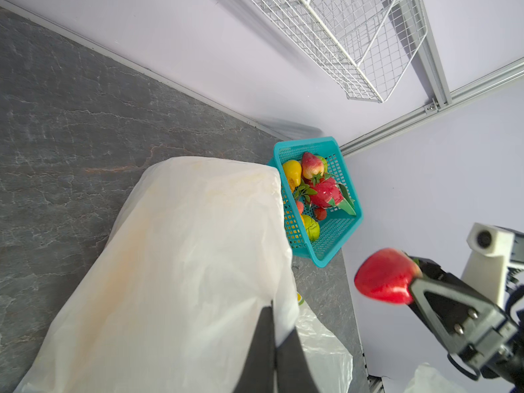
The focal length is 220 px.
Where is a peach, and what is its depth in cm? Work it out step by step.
Location: (386, 280)
Endpoints: (379, 300), (397, 250)
Apparent size = √((397 - 379)² + (300 - 250)²) = 53 px
Actual size ≈ 6.1 cm
Depth = focal length · actual size / apparent size = 220 · 6.1 / 53 = 25.3 cm
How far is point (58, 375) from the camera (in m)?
0.226
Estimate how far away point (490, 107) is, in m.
0.618
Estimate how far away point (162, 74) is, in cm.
45.0
